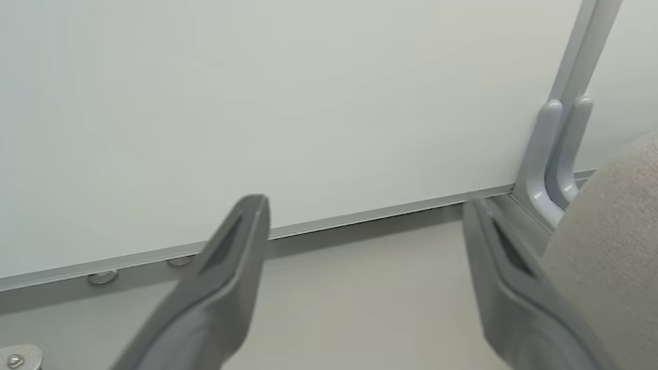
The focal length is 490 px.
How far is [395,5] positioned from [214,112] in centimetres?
24.1

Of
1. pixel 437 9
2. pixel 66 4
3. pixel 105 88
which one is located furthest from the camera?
pixel 437 9

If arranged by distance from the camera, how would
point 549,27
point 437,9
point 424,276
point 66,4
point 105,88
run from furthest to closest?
point 424,276 → point 549,27 → point 437,9 → point 105,88 → point 66,4

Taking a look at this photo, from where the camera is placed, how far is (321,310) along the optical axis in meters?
0.670

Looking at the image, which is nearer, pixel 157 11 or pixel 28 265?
pixel 157 11

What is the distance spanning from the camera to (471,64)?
64.1cm

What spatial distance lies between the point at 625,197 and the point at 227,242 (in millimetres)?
481

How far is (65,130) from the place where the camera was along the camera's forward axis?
1.646 ft

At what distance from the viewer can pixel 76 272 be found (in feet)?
1.997

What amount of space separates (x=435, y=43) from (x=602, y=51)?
1.018 feet

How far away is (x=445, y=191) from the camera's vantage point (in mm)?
768

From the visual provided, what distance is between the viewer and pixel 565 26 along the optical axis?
0.661 m

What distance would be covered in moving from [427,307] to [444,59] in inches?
13.67

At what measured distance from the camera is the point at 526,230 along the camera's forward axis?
79.5 centimetres

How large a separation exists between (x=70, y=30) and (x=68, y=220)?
0.223 m

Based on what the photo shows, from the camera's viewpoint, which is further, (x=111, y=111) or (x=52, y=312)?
(x=52, y=312)

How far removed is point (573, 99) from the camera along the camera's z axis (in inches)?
29.46

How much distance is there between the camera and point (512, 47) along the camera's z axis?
64.8cm

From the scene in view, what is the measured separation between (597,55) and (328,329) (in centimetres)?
57.6

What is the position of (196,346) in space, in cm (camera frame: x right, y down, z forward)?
(-1.9, 2.4, 7.1)

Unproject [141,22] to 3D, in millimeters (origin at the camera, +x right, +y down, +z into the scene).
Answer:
(-179, -157, 468)

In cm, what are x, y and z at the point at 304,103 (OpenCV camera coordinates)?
(-2.8, -10.0, 58.5)

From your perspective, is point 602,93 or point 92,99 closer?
point 92,99
